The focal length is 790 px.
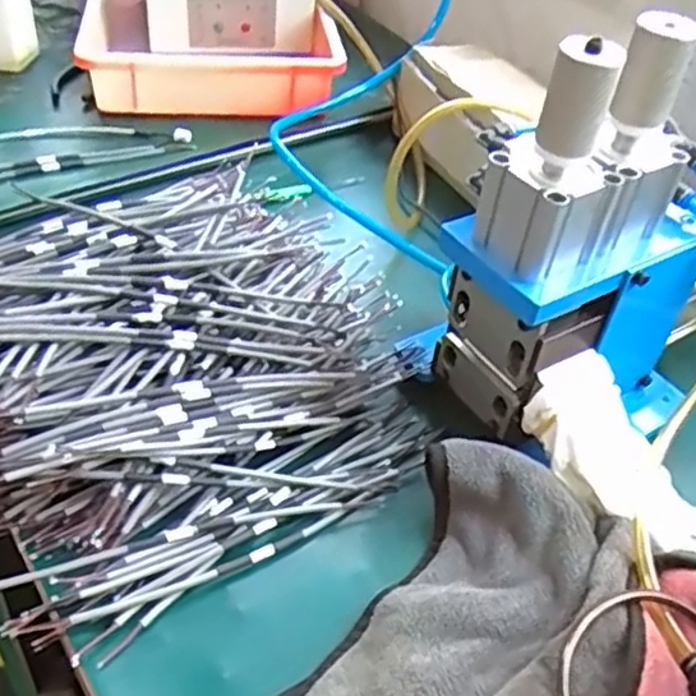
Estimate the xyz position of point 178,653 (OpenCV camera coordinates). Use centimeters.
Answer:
(-8.6, 15.5, 40.4)

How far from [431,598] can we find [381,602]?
0.090 ft

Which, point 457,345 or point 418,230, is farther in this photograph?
point 418,230

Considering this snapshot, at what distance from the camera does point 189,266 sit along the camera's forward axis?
1.642ft

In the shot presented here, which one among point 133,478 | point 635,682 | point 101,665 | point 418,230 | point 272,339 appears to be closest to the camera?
point 635,682

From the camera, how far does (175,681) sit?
0.394m

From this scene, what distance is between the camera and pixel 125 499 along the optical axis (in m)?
0.437

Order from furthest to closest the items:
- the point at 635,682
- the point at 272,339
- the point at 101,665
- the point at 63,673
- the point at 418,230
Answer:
1. the point at 63,673
2. the point at 418,230
3. the point at 272,339
4. the point at 101,665
5. the point at 635,682

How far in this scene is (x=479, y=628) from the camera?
397mm

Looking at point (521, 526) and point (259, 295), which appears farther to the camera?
point (259, 295)

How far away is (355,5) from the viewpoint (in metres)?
0.956

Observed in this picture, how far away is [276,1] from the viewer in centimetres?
80.5

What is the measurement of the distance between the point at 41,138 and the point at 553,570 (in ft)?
1.840

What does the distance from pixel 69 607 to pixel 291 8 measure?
0.640m

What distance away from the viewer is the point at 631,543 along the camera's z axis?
427 millimetres

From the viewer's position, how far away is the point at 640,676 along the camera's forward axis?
0.358m

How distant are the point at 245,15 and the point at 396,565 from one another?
0.598 m

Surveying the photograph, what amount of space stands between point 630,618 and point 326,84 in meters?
0.552

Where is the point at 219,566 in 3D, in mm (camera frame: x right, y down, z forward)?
(-71, 120, 436)

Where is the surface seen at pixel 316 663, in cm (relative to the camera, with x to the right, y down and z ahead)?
(-1.6, 16.1, 40.6)

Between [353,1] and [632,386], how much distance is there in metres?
0.632

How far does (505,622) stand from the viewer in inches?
15.71

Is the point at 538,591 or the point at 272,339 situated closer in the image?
the point at 538,591
